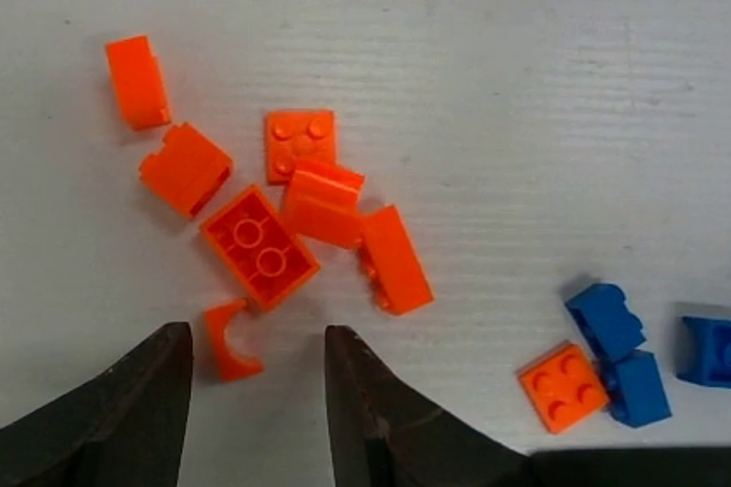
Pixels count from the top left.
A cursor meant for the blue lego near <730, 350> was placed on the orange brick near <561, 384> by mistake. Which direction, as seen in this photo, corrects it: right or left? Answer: right
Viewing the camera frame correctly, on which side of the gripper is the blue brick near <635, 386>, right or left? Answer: right
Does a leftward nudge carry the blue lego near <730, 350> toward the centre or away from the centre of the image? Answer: toward the centre
